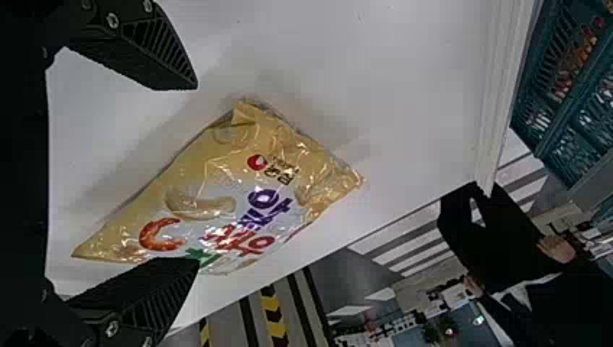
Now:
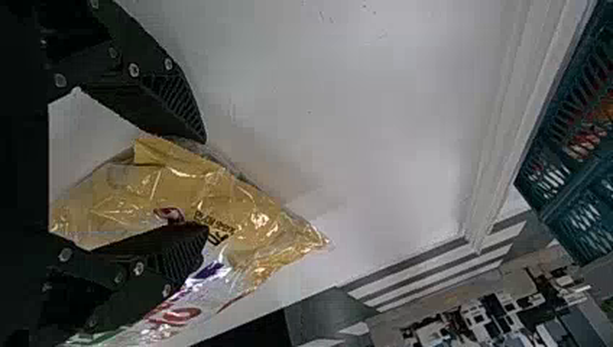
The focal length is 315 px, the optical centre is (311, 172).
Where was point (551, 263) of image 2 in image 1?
[575, 217]
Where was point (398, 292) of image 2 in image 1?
[421, 256]
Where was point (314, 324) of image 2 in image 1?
[341, 292]
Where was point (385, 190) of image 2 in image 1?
[404, 142]
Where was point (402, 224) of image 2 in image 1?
[420, 173]
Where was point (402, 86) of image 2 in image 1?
[413, 56]
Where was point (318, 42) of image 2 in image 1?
[352, 32]
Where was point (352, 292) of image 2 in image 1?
[376, 259]
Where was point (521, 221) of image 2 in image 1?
[540, 178]
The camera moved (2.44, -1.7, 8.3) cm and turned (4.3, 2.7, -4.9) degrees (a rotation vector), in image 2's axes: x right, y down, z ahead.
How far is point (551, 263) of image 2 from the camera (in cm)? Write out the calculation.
Same point in image 1: (575, 217)
Lens distortion: small
Without the rotation = (575, 217) rotated by (-4.3, -2.7, 4.9) degrees = (549, 261)
Disparity in x = 549 − 551 = -2 px, too small to triangulate
Depth by eye ≈ 606.7 cm
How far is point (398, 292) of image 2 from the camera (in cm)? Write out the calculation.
Same point in image 1: (421, 256)
Lens distortion: small
Without the rotation = (421, 256) rotated by (-4.3, -2.7, 4.9) degrees = (398, 289)
Disparity in y = 289 − 292 = -3 px, too small to triangulate
Depth by eye ≈ 481.8 cm
